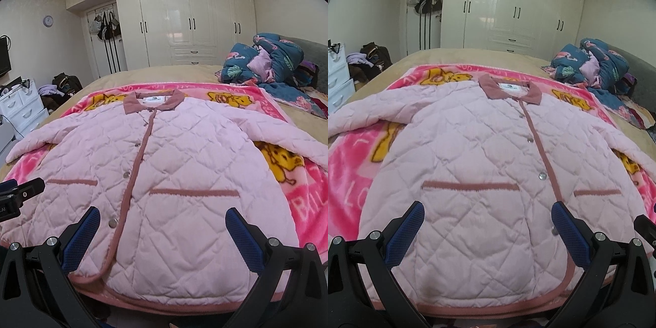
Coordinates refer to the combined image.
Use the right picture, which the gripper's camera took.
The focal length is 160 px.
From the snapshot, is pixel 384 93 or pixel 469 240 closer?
pixel 469 240

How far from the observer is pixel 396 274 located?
126mm

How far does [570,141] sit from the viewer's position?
0.352 m

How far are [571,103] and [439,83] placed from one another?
573mm

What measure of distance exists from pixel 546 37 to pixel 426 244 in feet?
10.085

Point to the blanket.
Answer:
(335, 192)

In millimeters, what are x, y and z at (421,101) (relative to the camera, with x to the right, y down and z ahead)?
(-180, -160, 348)

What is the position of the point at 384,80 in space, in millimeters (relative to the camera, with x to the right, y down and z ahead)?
(-545, -424, 570)

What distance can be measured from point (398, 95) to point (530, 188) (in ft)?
1.391

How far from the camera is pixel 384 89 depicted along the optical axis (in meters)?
0.467

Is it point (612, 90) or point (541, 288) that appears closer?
point (541, 288)

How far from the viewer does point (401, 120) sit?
0.325 metres

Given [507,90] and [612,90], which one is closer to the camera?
[507,90]

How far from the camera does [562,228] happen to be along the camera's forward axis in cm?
9.2

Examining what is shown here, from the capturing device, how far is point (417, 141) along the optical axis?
0.883ft

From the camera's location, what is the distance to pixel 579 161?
1.001 ft

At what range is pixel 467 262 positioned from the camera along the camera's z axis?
0.156 meters

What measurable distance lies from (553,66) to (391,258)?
1407mm
